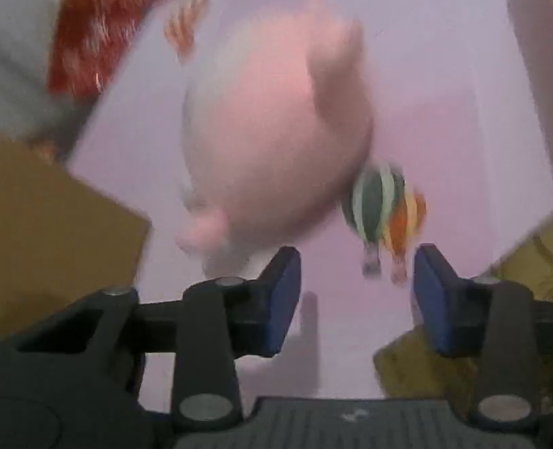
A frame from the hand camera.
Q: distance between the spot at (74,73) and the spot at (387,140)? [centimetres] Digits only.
131.6
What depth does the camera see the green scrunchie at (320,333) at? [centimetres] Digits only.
not found
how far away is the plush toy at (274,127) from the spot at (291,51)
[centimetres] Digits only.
2.7
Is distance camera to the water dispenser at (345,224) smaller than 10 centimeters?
not in view
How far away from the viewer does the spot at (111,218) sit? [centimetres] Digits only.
28.4
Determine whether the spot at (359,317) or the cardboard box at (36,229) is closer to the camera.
spot at (359,317)
